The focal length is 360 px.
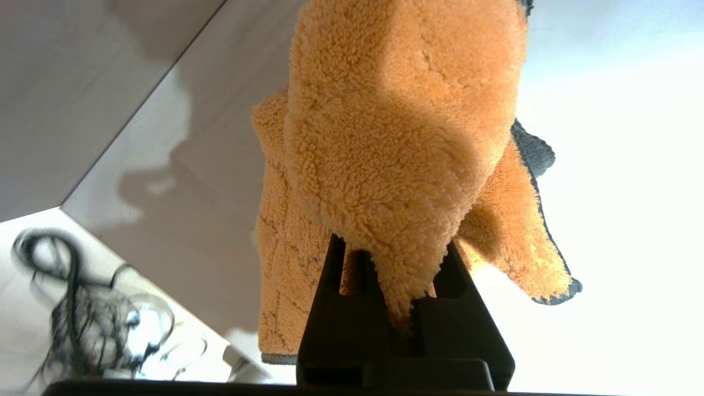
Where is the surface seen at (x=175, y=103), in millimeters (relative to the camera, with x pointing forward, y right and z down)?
(206, -103, -57)

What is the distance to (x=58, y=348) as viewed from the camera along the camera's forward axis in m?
1.012

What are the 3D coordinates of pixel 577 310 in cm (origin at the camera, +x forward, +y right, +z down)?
(24.1, 15.1, 7.3)

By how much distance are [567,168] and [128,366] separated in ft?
4.022

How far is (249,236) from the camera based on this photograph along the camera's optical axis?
0.741 feet

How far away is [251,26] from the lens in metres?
0.198

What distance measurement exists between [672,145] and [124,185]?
33.3 centimetres

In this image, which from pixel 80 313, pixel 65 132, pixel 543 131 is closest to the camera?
pixel 65 132

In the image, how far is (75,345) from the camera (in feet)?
3.311

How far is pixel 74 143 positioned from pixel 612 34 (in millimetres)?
303

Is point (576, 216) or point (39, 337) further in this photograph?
point (39, 337)

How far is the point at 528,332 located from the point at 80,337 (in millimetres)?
1209

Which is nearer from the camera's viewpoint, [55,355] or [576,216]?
[576,216]

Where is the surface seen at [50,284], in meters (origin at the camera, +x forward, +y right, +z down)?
(0.963, -0.825, 0.223)

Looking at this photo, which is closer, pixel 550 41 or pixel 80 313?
pixel 550 41

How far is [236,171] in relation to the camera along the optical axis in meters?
0.216

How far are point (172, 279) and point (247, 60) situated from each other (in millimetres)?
144

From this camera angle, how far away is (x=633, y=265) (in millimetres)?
234

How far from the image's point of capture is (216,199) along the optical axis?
219mm

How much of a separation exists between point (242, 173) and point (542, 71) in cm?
18.5

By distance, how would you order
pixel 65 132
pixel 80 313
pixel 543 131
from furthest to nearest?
pixel 80 313 → pixel 543 131 → pixel 65 132

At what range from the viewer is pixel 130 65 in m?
0.179

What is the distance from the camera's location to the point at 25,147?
0.160 metres
